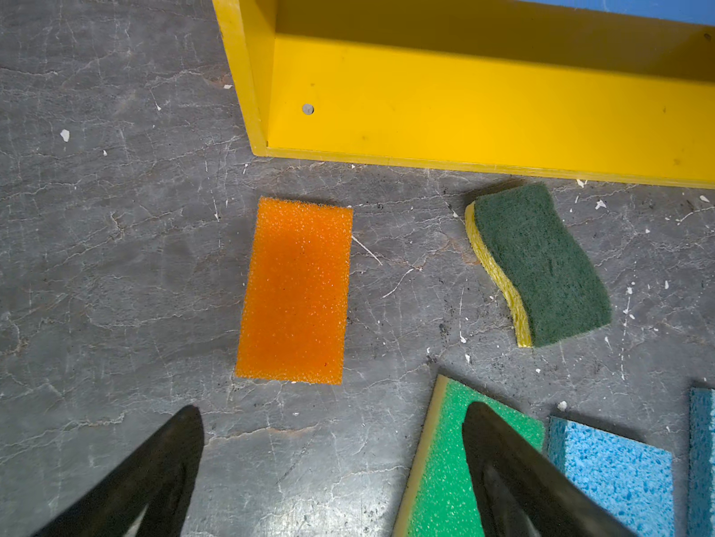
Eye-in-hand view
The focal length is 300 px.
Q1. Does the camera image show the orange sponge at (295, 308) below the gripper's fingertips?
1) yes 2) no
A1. 2

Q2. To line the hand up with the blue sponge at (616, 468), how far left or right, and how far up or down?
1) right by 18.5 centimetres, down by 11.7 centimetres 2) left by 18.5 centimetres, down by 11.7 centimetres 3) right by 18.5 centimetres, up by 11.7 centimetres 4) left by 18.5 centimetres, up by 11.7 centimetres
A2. 1

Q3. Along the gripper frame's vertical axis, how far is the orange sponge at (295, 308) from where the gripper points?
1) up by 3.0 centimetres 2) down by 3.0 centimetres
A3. 2

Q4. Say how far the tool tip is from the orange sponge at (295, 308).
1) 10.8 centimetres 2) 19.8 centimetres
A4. 1

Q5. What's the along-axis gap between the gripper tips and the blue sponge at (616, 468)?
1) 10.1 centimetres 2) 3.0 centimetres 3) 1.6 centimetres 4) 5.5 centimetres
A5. 4

